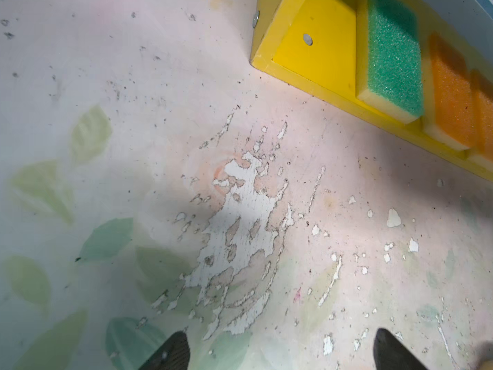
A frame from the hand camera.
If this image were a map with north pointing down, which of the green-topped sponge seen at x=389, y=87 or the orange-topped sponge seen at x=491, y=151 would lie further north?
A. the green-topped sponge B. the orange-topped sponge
B
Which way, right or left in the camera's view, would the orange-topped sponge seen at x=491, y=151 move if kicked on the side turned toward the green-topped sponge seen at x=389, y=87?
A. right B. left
A
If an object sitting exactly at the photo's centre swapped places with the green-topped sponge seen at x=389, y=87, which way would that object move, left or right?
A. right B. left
A
